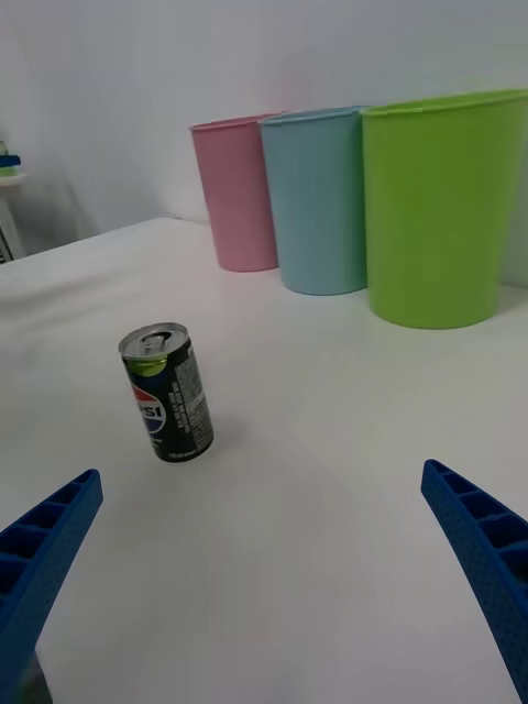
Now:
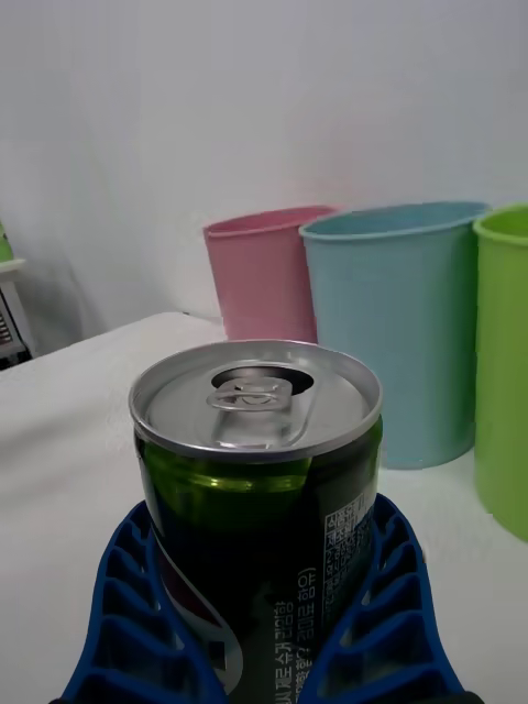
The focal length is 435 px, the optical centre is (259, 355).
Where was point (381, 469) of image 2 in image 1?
[309, 296]
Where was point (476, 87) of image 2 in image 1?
[385, 17]
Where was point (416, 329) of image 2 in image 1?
[328, 187]
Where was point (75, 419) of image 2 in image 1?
[88, 281]
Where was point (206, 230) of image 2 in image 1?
[192, 128]
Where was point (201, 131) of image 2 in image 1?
[190, 48]
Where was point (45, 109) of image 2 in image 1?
[44, 21]
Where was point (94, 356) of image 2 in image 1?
[97, 246]
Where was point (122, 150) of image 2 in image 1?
[120, 65]
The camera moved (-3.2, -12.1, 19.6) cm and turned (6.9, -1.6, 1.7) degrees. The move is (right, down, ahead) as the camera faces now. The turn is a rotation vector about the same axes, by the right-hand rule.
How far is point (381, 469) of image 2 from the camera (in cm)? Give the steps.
Match in image 1: (309, 296)
Lens distortion: small
Corrected for the turn = (309, 296) rotated by (-6.9, 1.6, -1.7) degrees = (320, 347)
Disparity in y = 347 − 469 = -122 px
Pixels from centre = 347 − 355 = -8 px
Depth = (focal length × move down − pixels from centre × move ahead) / disparity = (435 × (-12.1) − (-8) × 19.6) / (-122) = (-5263.5 − (-156.8)) / (-122) = -5106.7 / (-122) = 41.9 cm
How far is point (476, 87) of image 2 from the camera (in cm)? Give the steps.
Match in image 1: (385, 17)
Lens distortion: too large to triangulate
Depth by eye ≈ 37.8 cm
